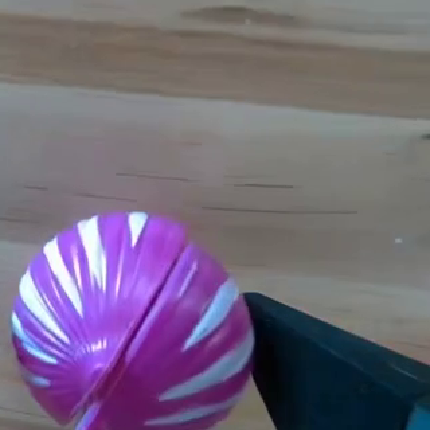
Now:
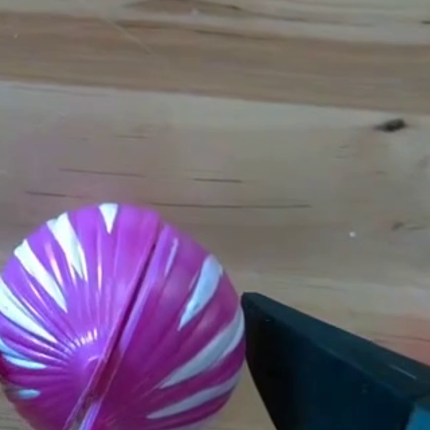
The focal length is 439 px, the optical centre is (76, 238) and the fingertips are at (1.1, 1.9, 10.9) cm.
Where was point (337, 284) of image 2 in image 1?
[376, 288]
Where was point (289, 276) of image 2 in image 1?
[329, 279]
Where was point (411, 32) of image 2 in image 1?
out of view
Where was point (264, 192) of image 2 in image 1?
[307, 198]
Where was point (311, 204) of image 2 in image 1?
[356, 211]
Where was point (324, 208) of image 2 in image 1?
[367, 215]
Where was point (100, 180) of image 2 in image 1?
[147, 184]
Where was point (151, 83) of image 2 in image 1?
[204, 91]
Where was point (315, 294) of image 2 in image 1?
[355, 298]
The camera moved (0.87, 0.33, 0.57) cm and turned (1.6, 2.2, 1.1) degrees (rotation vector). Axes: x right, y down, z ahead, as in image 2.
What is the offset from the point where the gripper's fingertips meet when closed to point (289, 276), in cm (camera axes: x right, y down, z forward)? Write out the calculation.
In image 1: (329, 279)
Lens distortion: small
With the camera's turn undone = (329, 279) rotated by (-1.6, -2.2, -1.1) degrees = (309, 286)
Shift in x = 309 - 289 = 20 px
Pixels from centre = 309 - 76 = 233 px
Depth = (focal length × move right - pixels from centre × move ahead) / shift = (439 × 0.87 - 233 × 0.57) / 20 = (381.93 - 132.81) / 20 = 249.12 / 20 = 12.5 cm
Right of the camera = (x - centre x) × depth / focal length = (289 - 76) × 12.5 / 439 = 6.1 cm
Down from the camera = (y - centre y) × depth / focal length = (276 - 238) × 12.5 / 439 = 1.1 cm
From the fingertips = (right, down, depth) - fingertips = (6.1, 1.1, 12.5) - (1.1, 1.9, 10.9) = (5.0, -0.8, 1.6) cm
Is that point where the fingertips would close? no
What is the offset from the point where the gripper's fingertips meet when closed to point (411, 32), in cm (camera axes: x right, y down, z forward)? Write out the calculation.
In image 1: out of view, so can't triangulate
Depth by eye ≈ 10.2 cm
Right of the camera ≈ 7.9 cm
Down from the camera ≈ -4.9 cm
From the fingertips = (right, down, depth) - fingertips = (7.9, -4.9, 10.2) - (1.1, 1.9, 10.9) = (6.8, -6.8, -0.7) cm
Is that point where the fingertips would close? no
